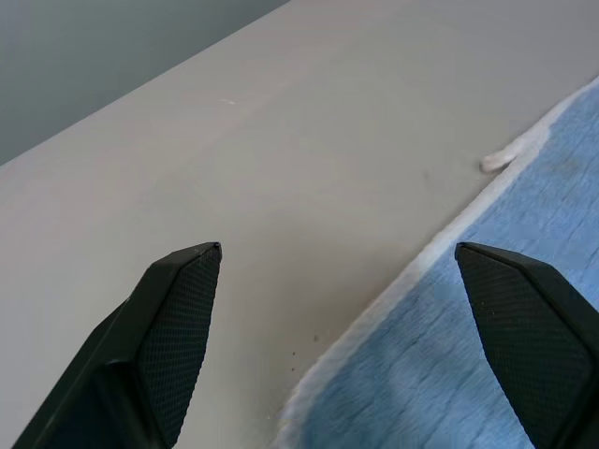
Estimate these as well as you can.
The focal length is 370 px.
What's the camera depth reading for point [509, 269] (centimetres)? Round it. 8 centimetres
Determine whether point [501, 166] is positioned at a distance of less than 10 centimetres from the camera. no
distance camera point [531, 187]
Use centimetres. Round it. 20 centimetres
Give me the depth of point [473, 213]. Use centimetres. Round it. 20 centimetres
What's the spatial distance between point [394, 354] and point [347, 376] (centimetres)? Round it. 2 centimetres
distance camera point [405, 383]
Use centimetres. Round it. 14 centimetres
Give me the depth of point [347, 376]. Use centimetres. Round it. 15 centimetres
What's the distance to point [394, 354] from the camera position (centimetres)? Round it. 15 centimetres
